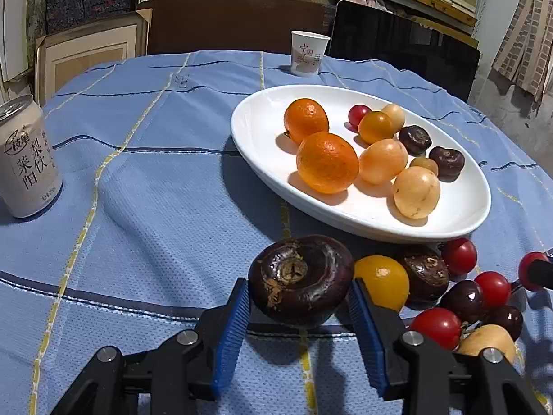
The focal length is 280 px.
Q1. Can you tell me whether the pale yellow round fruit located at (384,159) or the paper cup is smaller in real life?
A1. pale yellow round fruit

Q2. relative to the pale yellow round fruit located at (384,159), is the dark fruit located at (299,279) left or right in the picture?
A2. left

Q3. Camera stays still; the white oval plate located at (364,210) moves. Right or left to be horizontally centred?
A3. left

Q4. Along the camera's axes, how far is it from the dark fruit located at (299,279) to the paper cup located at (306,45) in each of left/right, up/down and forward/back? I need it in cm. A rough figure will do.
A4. right by 1, up by 33, forward by 31

